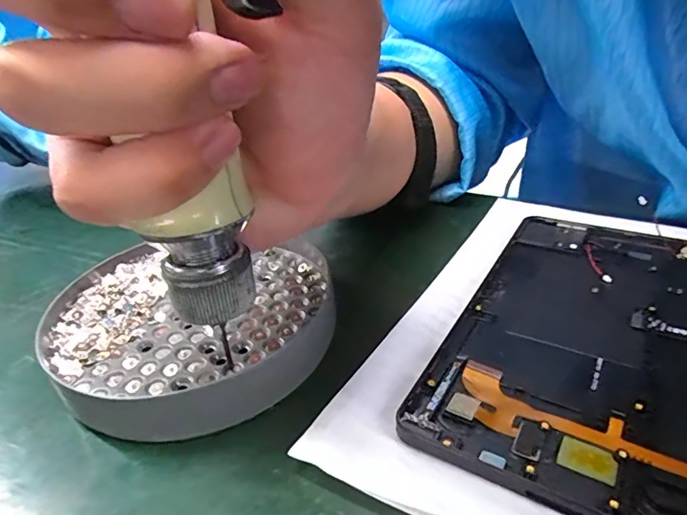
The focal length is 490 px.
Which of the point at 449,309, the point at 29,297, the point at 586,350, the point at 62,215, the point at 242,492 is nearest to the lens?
the point at 242,492

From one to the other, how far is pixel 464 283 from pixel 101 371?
6.01 inches

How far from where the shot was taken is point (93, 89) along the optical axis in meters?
0.100

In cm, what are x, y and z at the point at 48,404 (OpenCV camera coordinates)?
(-11.1, 5.5, 18.3)

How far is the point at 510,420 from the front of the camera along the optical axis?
15.0cm

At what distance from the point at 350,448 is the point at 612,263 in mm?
150

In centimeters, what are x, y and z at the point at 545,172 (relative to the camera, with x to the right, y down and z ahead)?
(15.2, -6.4, 36.6)

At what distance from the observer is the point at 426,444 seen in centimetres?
14.4

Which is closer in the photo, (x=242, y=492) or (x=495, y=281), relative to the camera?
(x=242, y=492)

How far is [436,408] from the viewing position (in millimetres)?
155

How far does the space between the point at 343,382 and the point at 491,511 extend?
2.52 inches

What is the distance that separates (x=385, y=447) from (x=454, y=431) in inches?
0.85

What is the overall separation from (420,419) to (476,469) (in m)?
0.022

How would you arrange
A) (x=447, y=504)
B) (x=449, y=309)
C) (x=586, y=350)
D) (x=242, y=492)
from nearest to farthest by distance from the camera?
(x=447, y=504) → (x=242, y=492) → (x=586, y=350) → (x=449, y=309)

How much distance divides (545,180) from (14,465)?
0.356 m

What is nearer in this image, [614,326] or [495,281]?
[614,326]

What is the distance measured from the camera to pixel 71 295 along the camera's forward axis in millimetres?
211

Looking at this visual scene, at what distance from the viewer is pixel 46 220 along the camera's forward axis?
33.3cm

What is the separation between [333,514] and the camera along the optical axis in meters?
0.134

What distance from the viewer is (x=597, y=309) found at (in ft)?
0.637

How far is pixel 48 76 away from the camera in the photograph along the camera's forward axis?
9.9cm

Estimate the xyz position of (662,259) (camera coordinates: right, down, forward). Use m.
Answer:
(0.143, 0.001, 0.218)

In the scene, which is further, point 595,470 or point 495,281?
point 495,281
